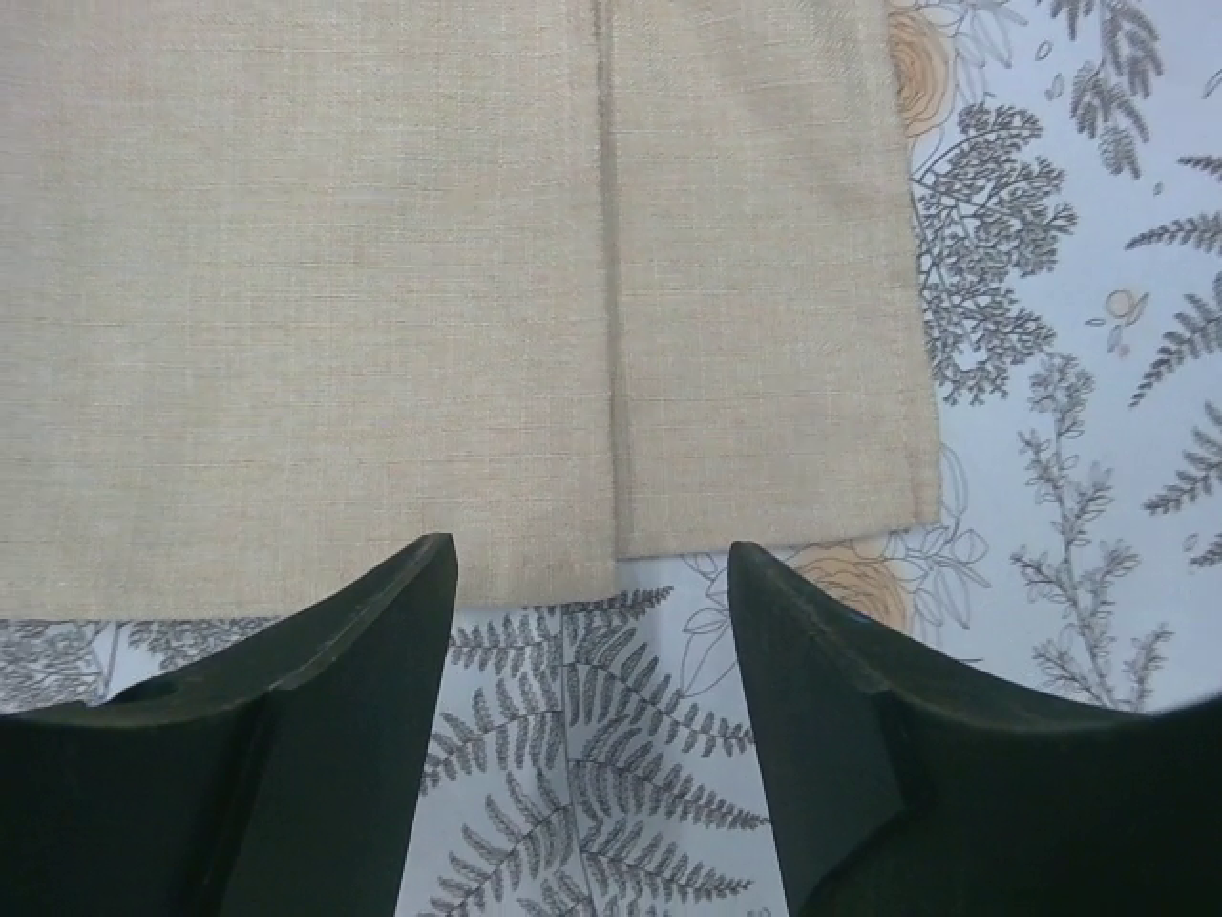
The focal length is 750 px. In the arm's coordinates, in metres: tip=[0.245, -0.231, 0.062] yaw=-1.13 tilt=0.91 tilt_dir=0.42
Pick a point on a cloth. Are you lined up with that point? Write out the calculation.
Cloth: at (354, 268)
Where the gripper would land if it went straight down: (587, 542)
Gap right in the picture ≈ -0.060 m
Gap up in the picture ≈ 0.068 m
Picture right, in the arm's axes = (cos(yaw), sin(yaw)) = (cos(-1.13), sin(-1.13)) = (0.427, -0.904)
Picture up, in the arm's axes = (-sin(yaw), cos(yaw)) = (0.904, 0.427)
Move = gap right * picture right + gap up * picture up = -0.060 * (0.427, -0.904) + 0.068 * (0.904, 0.427) = (0.036, 0.083) m
Goal = tip + move = (0.245, -0.231) + (0.036, 0.083) = (0.281, -0.148) m
Length of the move = sqrt(0.036^2 + 0.083^2) = 0.090 m
Lined up (within 0.02 m)? 0.090 >= 0.02, so no
